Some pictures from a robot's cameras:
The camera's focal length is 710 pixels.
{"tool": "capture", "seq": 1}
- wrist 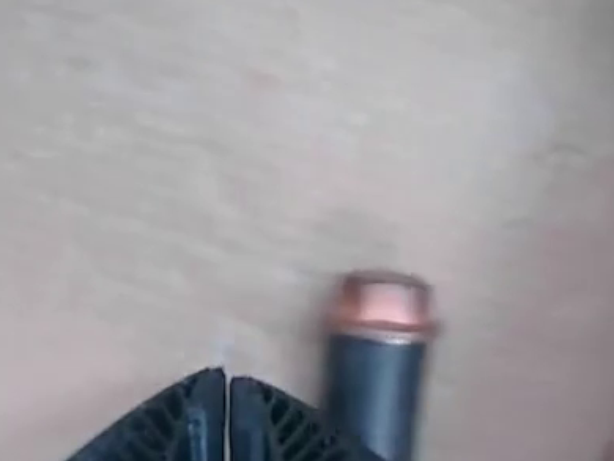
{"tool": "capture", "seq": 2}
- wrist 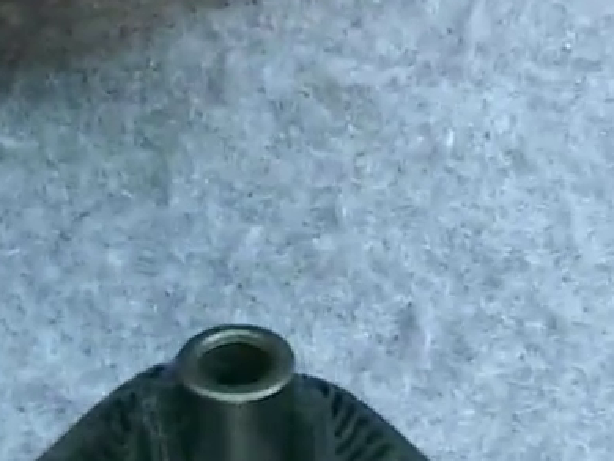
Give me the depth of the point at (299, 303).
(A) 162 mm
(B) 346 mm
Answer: A
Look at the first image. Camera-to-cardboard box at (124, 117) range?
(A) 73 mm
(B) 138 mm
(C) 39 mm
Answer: B
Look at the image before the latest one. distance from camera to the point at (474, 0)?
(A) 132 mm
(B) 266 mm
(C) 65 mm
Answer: A
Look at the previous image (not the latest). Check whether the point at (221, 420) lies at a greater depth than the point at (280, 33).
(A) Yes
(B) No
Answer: B
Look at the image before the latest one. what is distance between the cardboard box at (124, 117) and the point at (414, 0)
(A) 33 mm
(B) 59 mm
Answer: B
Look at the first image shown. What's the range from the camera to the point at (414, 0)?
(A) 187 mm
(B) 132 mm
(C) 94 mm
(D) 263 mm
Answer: B
